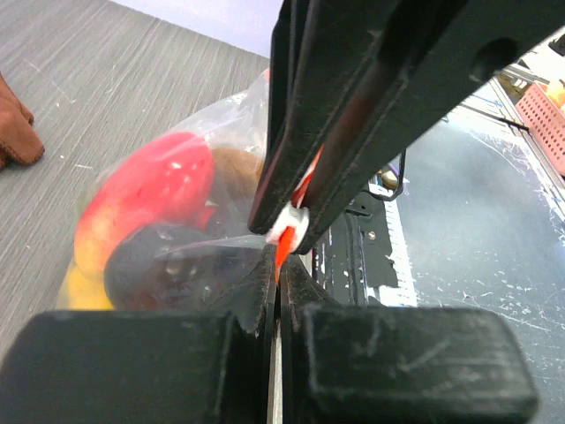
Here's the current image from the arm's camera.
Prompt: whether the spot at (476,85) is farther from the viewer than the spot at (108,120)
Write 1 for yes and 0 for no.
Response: 0

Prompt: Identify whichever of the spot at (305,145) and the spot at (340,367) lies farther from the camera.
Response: the spot at (305,145)

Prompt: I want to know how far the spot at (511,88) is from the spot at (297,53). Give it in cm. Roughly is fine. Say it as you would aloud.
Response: one hundred twenty centimetres

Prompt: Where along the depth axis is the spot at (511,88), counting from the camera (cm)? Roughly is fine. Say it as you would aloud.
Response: one hundred three centimetres

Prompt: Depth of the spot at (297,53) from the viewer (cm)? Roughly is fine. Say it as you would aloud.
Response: ten centimetres

